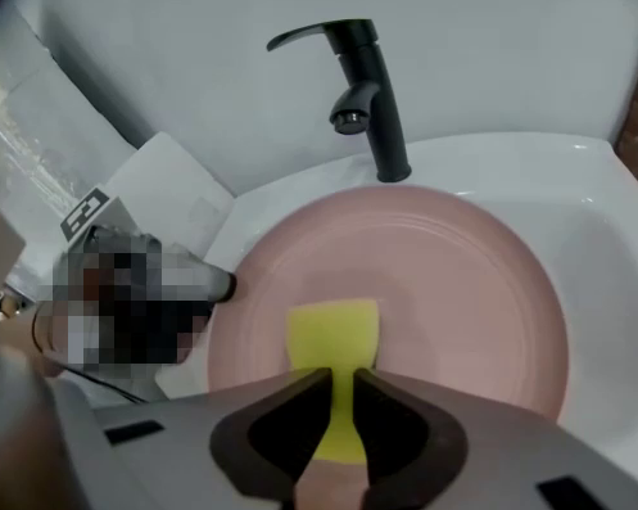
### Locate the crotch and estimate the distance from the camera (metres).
I don't see any crotch in this image.

